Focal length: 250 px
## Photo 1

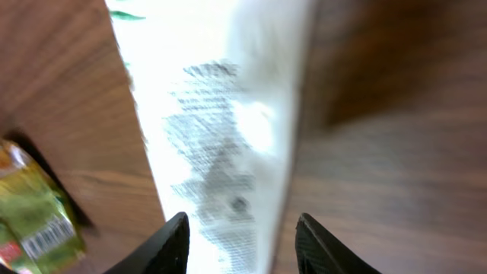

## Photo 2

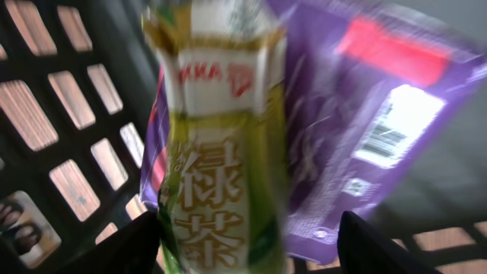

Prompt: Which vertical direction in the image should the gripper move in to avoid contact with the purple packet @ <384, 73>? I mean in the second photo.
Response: Down

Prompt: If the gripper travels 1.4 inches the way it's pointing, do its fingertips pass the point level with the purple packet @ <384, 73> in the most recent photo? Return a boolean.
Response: True

